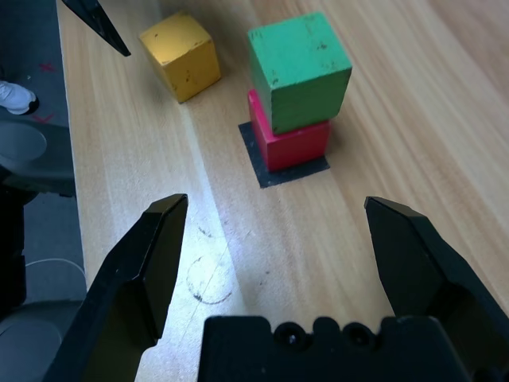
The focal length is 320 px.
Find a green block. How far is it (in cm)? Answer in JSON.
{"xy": [301, 67], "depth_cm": 15.4}
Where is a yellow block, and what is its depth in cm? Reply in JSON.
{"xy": [179, 47], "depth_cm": 21.9}
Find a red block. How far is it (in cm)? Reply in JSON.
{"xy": [294, 147], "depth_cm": 19.4}
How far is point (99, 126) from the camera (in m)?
0.240
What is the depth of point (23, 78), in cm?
129.5
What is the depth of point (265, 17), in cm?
27.8
